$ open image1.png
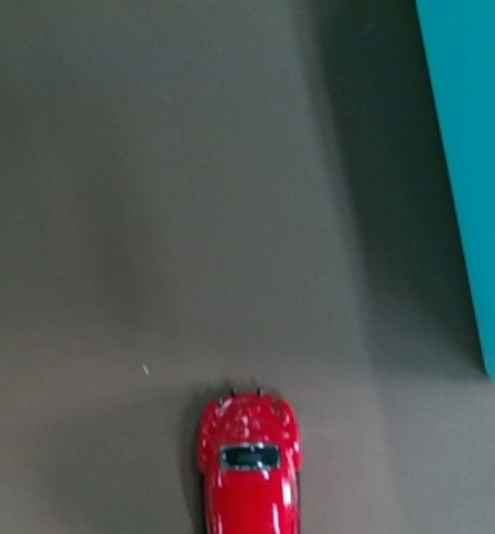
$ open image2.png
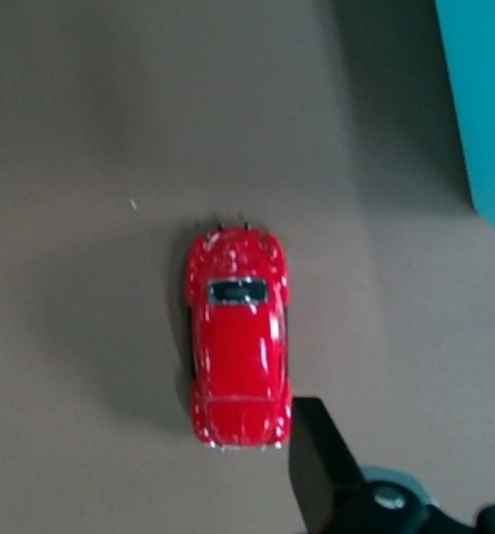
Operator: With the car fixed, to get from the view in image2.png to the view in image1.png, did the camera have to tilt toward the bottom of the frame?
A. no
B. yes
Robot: A. no
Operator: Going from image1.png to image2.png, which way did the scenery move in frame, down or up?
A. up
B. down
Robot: A. up
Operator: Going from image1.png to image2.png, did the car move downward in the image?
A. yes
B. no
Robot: B. no
